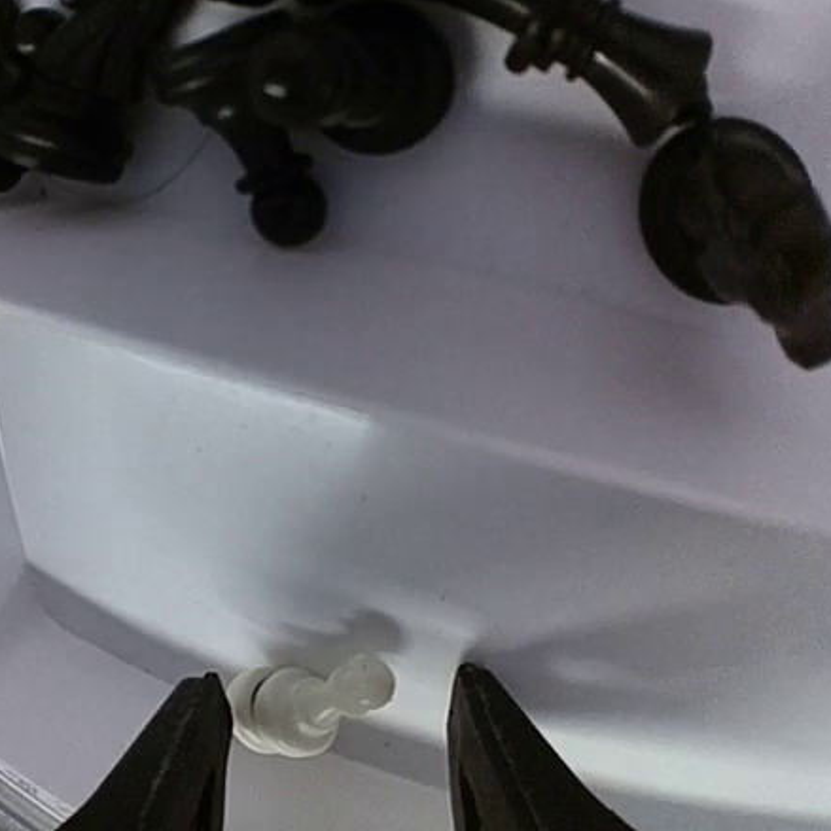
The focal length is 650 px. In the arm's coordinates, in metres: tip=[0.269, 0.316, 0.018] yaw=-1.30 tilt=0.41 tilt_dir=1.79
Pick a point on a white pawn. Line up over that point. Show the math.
White pawn: at (288, 708)
Spot straight below the gripper: (336, 703)
Offset right in the image ≈ -0.007 m
Offset up in the image ≈ -0.002 m
Image right, in the arm's axes = (cos(yaw), sin(yaw)) = (cos(-1.30), sin(-1.30)) = (0.267, -0.964)
Image up, in the arm's axes = (-sin(yaw), cos(yaw)) = (0.964, 0.267)
Move = offset right · image right + offset up · image up = -0.007 · (0.267, -0.964) + (-0.002) · (0.964, 0.267) = (-0.004, 0.006) m
Goal = tip + move = (0.269, 0.316) + (-0.004, 0.006) = (0.265, 0.322) m
Distance to move = √((-0.004)² + 0.006²) = 0.007 m
Lined up before the move (within 0.02 m)? 0.007 < 0.02, so yes
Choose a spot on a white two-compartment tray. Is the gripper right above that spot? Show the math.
White two-compartment tray: at (72, 466)
Spot straight below the gripper: (336, 703)
Offset right in the image ≈ -0.051 m
Offset up in the image ≈ 0.029 m
Image right, in the arm's axes = (cos(yaw), sin(yaw)) = (cos(-1.30), sin(-1.30)) = (0.267, -0.964)
Image up, in the arm's axes = (-sin(yaw), cos(yaw)) = (0.964, 0.267)
Move = offset right · image right + offset up · image up = -0.051 · (0.267, -0.964) + 0.029 · (0.964, 0.267) = (0.014, 0.057) m
Goal = tip + move = (0.269, 0.316) + (0.014, 0.057) = (0.283, 0.373) m
Distance to move = √(0.014² + 0.057²) = 0.059 m
Lined up (within 0.02 m)? 0.059 ≥ 0.02, so no
